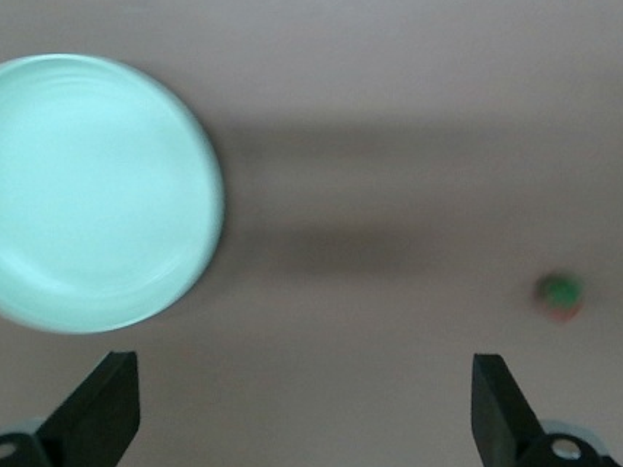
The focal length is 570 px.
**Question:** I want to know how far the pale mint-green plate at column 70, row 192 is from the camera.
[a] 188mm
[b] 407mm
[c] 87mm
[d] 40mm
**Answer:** b

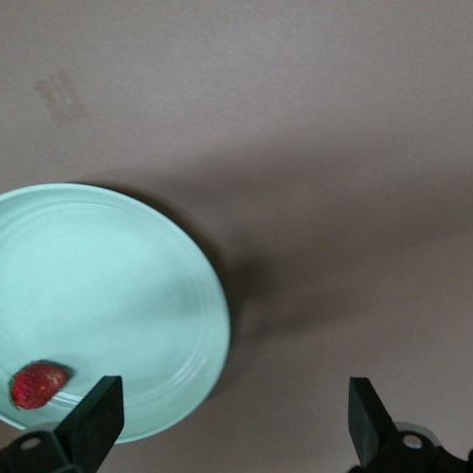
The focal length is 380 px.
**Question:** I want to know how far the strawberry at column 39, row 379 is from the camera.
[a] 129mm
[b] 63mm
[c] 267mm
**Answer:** c

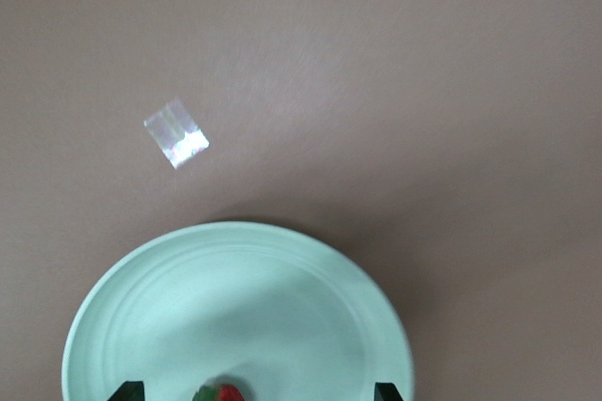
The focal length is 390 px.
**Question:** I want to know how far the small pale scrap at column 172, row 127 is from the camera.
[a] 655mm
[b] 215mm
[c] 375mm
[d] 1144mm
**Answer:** b

